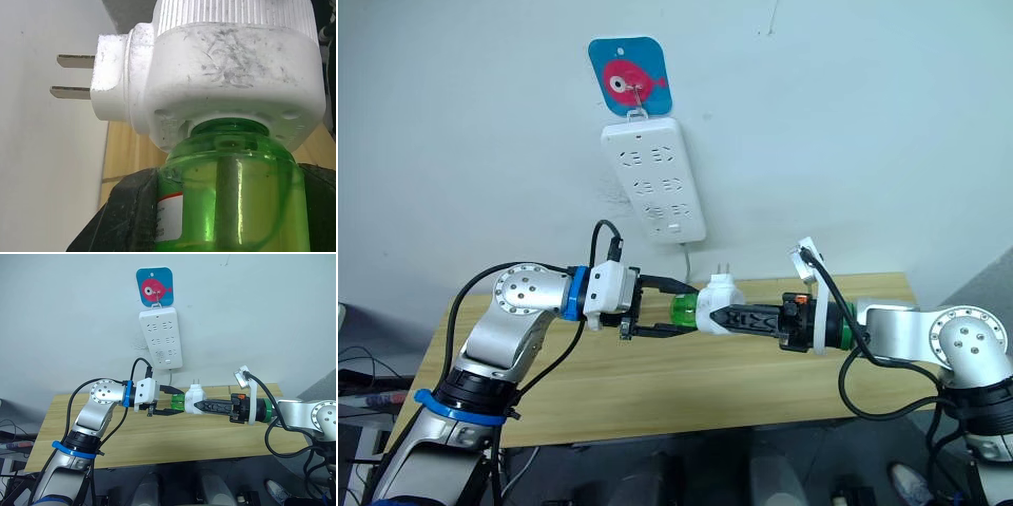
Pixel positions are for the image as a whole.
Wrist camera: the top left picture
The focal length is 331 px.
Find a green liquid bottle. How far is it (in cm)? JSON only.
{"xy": [231, 210], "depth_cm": 7.5}
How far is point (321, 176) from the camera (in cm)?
8.3
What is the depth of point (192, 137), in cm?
8.6
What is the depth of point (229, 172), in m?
0.078
